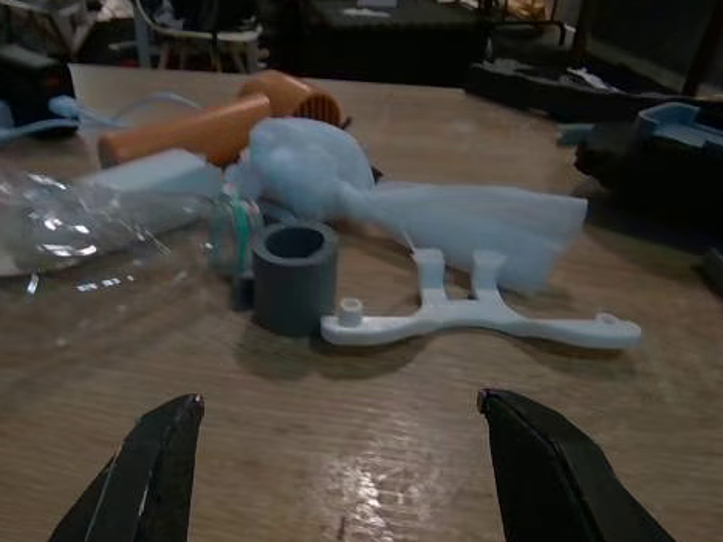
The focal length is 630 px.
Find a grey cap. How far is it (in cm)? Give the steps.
Location: (294, 276)
Edge pixels: (295, 220), (295, 336)
Size in pixels = 336 - 220 = 116 px
Real size ≈ 4.0 cm
Distance from the camera = focal length × real size / size in pixels = 630 × 4.0 / 116 = 21.7 cm
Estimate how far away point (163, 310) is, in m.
0.225
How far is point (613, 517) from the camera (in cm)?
7.3
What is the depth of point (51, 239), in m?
0.228
